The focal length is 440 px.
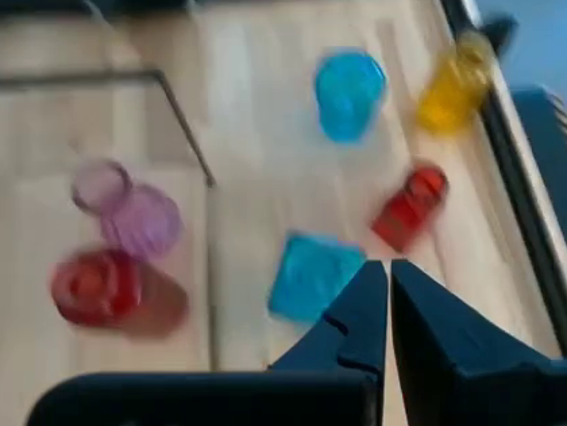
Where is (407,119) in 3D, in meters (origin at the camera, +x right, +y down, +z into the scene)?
(0.141, -0.106, 0.482)

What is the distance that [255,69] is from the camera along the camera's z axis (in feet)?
1.68

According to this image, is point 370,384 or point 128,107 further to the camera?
point 128,107

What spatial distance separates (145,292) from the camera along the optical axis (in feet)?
0.94

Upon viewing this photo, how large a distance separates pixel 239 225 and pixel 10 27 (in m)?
0.36

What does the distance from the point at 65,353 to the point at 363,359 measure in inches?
14.97

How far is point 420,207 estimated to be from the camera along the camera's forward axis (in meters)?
0.36

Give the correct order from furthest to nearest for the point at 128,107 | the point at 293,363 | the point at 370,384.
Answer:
1. the point at 128,107
2. the point at 293,363
3. the point at 370,384

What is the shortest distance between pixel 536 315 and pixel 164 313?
34.3 cm

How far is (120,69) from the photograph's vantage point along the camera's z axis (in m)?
0.52

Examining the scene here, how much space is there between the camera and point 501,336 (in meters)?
0.06

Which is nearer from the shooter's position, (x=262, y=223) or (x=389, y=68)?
(x=262, y=223)

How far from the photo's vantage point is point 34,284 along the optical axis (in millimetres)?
399

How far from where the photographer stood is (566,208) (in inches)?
50.60

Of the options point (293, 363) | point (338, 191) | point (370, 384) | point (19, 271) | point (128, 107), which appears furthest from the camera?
point (128, 107)

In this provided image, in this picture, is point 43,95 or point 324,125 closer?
point 324,125

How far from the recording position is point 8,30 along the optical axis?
0.55 metres

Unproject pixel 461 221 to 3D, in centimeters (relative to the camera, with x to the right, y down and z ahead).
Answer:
(18.7, 0.9, 43.9)

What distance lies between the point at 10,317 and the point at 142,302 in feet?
0.58

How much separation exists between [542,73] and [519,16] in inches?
10.72

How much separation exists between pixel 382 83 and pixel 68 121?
0.34 meters

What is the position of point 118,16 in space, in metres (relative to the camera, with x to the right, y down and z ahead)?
(-0.194, -0.233, 0.545)

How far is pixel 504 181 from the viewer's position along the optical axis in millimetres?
449
